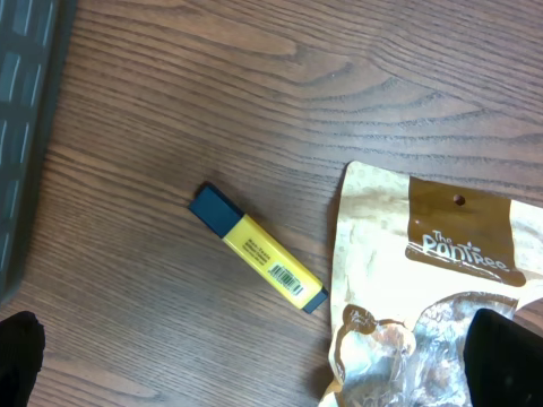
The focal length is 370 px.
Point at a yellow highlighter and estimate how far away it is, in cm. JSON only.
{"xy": [220, 214], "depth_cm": 25.2}
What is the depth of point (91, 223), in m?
0.28
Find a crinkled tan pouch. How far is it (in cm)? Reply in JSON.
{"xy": [451, 250], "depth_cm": 22.5}
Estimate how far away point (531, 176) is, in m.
0.25
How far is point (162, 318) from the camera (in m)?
0.28
